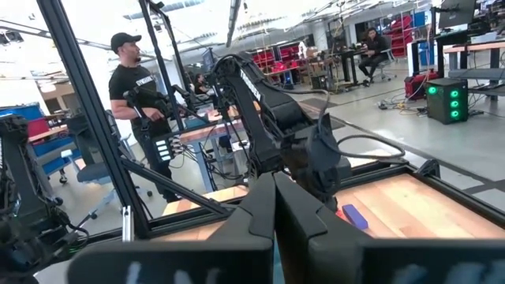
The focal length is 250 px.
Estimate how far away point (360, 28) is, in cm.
532.0
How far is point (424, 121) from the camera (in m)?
3.291
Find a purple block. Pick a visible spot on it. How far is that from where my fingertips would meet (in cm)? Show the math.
Where the fingertips would meet: pixel (276, 182), depth ≈ 10.9 cm
Purple block: pixel (351, 214), depth ≈ 54.7 cm
Forward = object depth - fingertip depth = 54.7 - 10.9 = 43.8 cm
Right of the fingertips ≈ 20.6 cm
Down from the fingertips ≈ 14.4 cm
Straight-line distance = √(forward² + right² + down²) = √(43.8² + 20.6² + 14.4²) = 50.5 cm
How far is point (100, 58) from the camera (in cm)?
417.8
